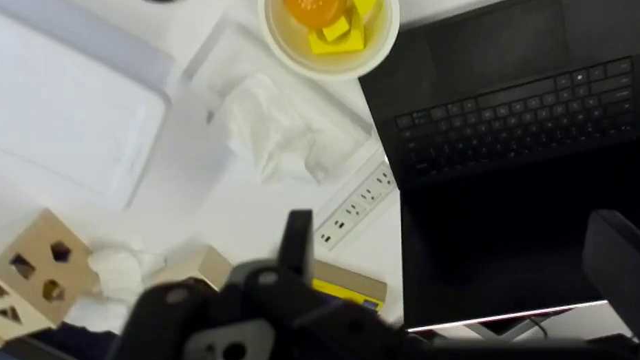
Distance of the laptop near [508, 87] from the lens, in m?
0.602
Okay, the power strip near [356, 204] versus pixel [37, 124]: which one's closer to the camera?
pixel [37, 124]
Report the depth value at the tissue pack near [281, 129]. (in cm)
68.6
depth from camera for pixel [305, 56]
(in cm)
60.3
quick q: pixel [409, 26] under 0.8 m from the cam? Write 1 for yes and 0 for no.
1
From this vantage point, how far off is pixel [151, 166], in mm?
770
